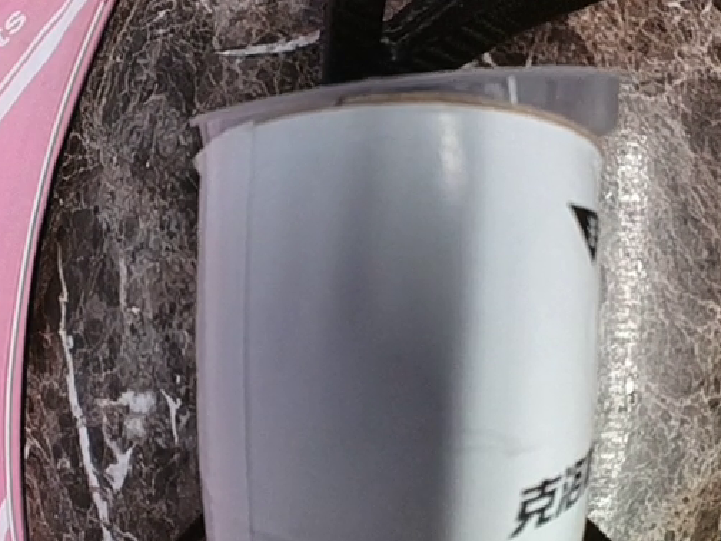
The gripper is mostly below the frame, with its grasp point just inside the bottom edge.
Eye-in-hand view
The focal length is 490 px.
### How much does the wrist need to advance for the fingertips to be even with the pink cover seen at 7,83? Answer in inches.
5 in.

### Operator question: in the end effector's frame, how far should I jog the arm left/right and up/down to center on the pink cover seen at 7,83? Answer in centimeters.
Left: 17 cm, up: 9 cm.

